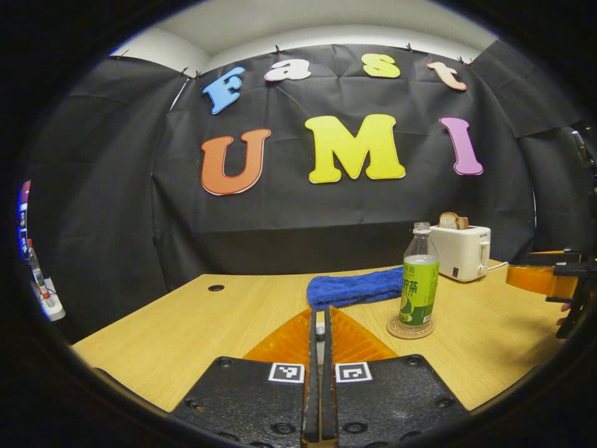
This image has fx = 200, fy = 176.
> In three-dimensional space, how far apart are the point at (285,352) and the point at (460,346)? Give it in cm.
27.3cm
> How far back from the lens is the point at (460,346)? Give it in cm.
15.6cm
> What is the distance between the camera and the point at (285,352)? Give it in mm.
86mm
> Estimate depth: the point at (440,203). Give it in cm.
57.2cm
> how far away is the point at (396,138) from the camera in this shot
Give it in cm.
60.0cm
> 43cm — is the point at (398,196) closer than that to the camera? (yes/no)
No
